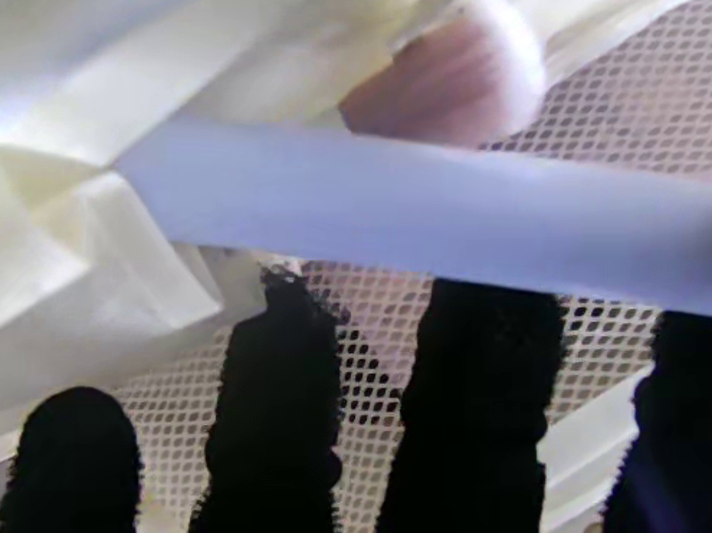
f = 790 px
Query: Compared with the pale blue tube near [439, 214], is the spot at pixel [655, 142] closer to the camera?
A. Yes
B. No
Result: B.
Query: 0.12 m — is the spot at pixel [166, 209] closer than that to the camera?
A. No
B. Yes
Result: B.
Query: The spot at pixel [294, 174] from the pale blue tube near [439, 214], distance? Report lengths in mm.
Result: 16 mm
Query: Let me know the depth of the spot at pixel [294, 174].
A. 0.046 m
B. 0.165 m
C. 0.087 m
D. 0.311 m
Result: C.
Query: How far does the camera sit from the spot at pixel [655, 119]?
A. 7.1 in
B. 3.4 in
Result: A.
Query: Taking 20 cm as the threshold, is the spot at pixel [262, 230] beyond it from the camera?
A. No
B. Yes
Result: A.
